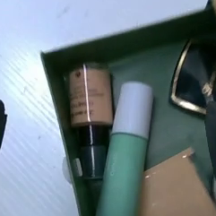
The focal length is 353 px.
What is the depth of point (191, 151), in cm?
30.1
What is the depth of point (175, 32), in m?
0.31
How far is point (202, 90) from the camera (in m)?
0.31
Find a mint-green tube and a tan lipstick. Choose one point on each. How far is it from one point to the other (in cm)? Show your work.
Mint-green tube: at (122, 160), depth: about 27.4 cm
Tan lipstick: at (89, 98), depth: about 29.4 cm
Gap across the image: about 5.4 cm
Depth gap = 29.4 - 27.4 = 2.0 cm
Total distance = sqrt(gap across the image^2 + depth gap^2) = sqrt(5.4^2 + 2.0^2) = 5.8 cm
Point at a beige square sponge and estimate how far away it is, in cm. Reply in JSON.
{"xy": [178, 203], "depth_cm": 28.7}
